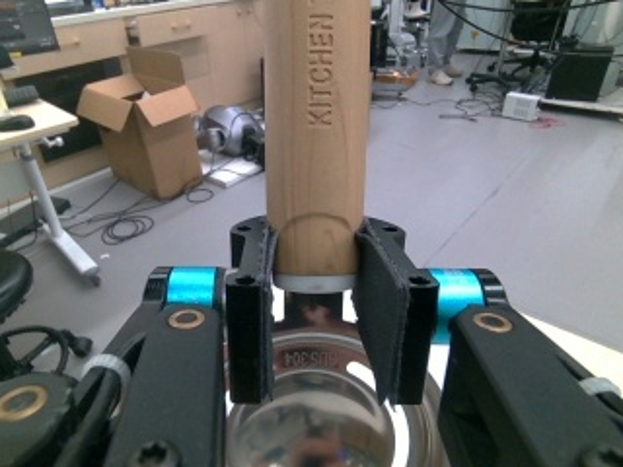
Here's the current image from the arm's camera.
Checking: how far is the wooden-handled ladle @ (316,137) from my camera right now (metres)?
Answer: ~0.097 metres
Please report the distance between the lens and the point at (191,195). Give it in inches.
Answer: ~86.2 inches
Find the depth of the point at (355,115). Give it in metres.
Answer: ~0.098 metres
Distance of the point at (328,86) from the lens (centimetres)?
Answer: ~9.5 centimetres
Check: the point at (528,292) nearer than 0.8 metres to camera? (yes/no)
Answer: no
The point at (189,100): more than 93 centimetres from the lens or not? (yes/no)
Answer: yes
